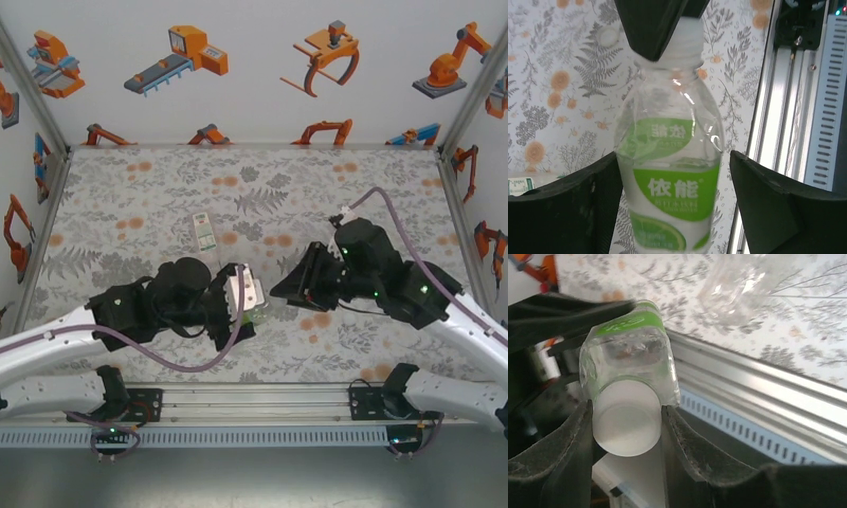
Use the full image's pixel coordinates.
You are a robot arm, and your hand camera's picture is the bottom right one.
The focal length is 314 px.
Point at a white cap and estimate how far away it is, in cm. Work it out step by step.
Pixel: (625, 432)
Edges: (626, 380), (626, 456)
Size in the image = 456 − 380 = 76 px
Actual size ≈ 3.5 cm
Depth = focal length × actual size ÷ size in the image = 314 × 3.5 ÷ 76 = 14.5 cm
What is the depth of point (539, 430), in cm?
22.5
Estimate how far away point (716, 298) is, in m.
0.40
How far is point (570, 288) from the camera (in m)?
0.70
